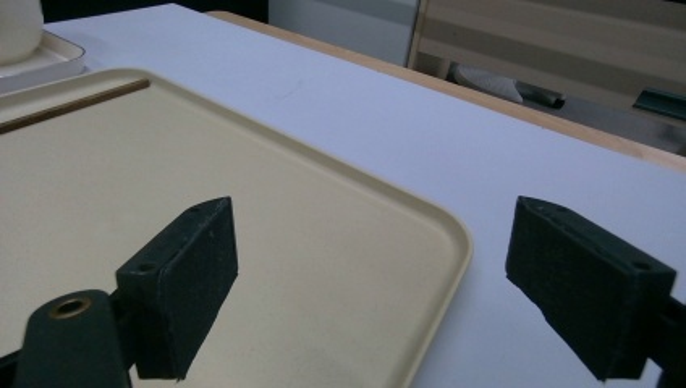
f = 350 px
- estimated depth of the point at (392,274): 203 millimetres
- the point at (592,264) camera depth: 70 millimetres
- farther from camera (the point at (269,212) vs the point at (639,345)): the point at (269,212)
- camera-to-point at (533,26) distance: 1189 millimetres
